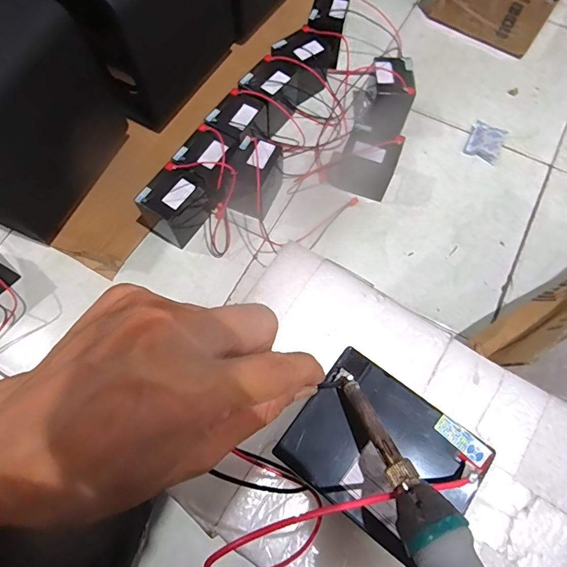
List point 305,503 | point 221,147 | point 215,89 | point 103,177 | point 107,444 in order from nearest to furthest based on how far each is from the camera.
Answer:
point 107,444, point 305,503, point 221,147, point 103,177, point 215,89

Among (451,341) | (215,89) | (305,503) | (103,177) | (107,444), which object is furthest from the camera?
(215,89)

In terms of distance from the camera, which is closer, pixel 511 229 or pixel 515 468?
pixel 515 468

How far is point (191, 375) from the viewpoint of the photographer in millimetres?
124

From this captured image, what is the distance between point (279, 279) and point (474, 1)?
858 mm

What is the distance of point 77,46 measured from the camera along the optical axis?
0.74 m

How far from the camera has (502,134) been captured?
77.6cm

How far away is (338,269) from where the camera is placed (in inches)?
13.31

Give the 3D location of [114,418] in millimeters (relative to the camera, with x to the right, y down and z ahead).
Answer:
(-53, 43, 127)

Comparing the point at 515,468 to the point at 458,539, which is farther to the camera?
the point at 515,468

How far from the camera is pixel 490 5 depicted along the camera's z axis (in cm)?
81.6

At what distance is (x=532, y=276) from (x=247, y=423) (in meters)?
0.67

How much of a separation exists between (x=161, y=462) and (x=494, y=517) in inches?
9.91

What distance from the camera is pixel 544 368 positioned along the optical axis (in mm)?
478

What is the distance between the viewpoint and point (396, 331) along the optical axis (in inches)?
12.62

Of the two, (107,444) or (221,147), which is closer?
(107,444)

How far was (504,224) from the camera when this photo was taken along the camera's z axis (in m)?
0.71

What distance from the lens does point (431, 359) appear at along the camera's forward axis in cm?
31.1

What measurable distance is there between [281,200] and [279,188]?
2.5 cm

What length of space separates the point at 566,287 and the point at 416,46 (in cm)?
61.0

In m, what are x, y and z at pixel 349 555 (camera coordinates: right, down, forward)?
(0.043, 0.179, 0.265)

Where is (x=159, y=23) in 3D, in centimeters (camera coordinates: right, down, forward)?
(-21.4, -44.7, 69.1)

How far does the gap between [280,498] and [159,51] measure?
770mm
